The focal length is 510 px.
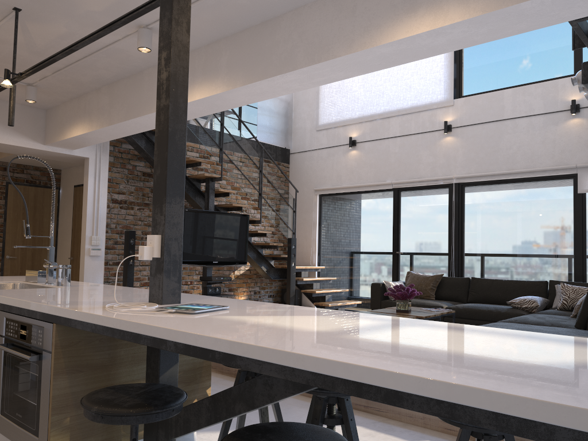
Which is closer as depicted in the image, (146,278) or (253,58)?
(253,58)

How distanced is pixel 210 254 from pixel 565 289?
4.43 m

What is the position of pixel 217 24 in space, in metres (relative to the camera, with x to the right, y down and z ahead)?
(-0.58, -1.55, 3.88)

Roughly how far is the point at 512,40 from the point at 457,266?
3264mm

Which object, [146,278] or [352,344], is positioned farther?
[146,278]

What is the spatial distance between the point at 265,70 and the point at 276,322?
258cm

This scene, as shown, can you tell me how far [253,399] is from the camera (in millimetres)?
1754

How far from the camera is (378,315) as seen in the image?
76.6 inches

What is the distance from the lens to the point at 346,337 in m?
1.39

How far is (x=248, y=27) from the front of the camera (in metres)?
3.91

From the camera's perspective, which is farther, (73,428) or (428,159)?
(428,159)

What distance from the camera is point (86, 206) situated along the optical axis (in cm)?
673

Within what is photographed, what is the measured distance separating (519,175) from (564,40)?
183 centimetres

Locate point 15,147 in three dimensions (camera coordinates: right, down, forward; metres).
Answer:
(-3.38, -0.98, 6.18)

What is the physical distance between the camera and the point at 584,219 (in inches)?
252

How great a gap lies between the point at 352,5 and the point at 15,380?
2.83 meters

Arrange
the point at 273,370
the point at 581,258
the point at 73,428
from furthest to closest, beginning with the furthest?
the point at 581,258 → the point at 73,428 → the point at 273,370

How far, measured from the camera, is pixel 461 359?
3.72 feet

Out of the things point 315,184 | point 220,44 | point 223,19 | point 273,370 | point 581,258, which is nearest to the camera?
point 273,370

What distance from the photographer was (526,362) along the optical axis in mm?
1119

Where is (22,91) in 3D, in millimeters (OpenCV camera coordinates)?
(-3000, -1512, 5629)

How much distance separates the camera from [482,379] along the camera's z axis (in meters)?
0.94

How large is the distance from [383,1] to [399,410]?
2686mm
